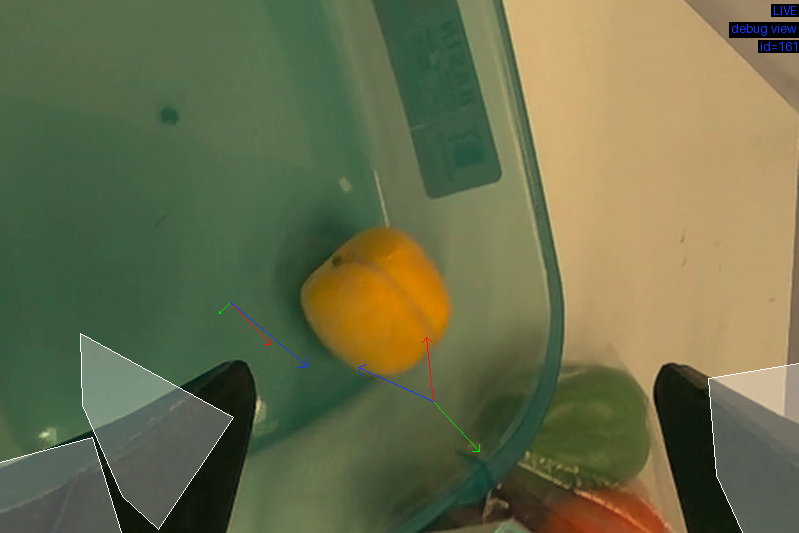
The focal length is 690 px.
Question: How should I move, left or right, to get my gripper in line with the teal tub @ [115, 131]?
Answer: left

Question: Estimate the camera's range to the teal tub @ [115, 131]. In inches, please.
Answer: 10.7 inches

